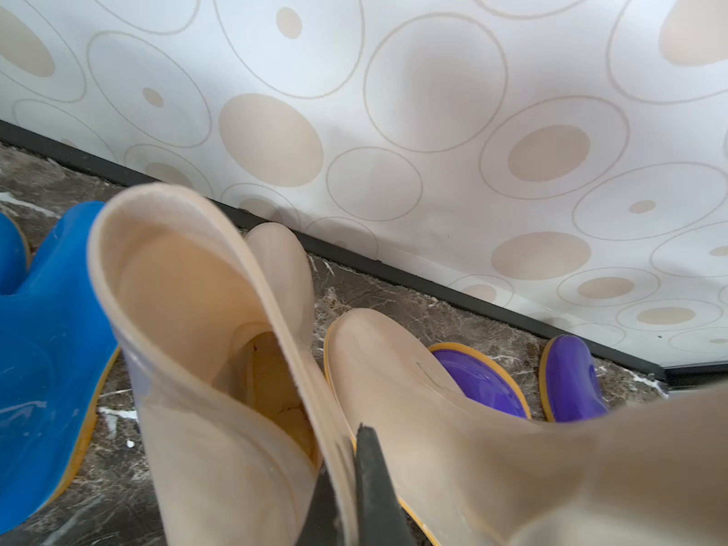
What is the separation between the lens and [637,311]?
17.76 inches

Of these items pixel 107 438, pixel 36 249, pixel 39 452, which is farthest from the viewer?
pixel 36 249

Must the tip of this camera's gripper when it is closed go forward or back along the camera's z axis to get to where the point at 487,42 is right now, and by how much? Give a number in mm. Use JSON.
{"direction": "forward", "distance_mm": 104}

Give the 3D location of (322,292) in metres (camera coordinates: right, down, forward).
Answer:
(-0.051, 0.023, 0.370)

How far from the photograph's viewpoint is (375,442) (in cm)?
8.5

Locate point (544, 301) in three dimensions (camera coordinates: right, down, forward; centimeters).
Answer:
(27.1, 4.0, 47.5)

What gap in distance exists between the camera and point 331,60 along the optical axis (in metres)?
0.223

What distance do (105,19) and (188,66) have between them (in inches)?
2.33

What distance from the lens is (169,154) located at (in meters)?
0.328

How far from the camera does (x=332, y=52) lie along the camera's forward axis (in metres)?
0.218

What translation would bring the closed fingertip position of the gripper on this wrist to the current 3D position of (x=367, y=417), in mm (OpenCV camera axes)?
(6, 27, 79)

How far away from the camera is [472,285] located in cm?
46.3

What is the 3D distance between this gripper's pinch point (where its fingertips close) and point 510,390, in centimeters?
27.7

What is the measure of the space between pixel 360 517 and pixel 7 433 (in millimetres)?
231

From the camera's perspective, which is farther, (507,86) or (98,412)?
(98,412)

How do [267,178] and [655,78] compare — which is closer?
[655,78]

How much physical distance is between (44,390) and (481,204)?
15.21 inches

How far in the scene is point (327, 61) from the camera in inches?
8.81

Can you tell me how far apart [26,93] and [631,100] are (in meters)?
0.526

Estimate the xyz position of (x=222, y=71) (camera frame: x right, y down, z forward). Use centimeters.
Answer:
(-11.6, -15.4, 24.3)

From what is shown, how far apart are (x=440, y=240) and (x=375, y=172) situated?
130mm

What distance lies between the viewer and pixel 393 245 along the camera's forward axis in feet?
1.353

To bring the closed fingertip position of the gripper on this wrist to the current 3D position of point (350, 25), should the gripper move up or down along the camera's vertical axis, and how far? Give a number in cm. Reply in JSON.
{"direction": "up", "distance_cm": 20.4}

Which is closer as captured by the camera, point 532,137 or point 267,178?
point 532,137

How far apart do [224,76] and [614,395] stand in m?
0.650

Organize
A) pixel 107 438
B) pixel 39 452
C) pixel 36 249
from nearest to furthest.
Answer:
1. pixel 39 452
2. pixel 107 438
3. pixel 36 249

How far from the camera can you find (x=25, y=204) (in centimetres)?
28.5
